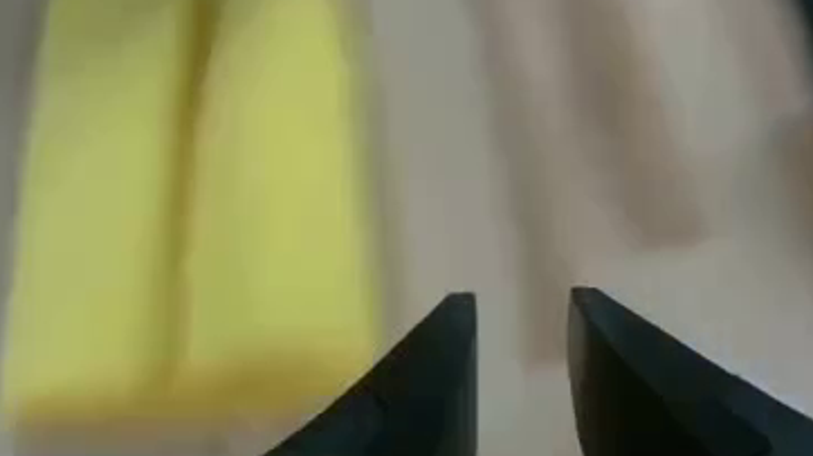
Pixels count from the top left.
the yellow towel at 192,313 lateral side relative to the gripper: left
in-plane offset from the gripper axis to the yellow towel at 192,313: left 6.7cm, then down 2.3cm
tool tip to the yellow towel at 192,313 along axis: 4.4cm
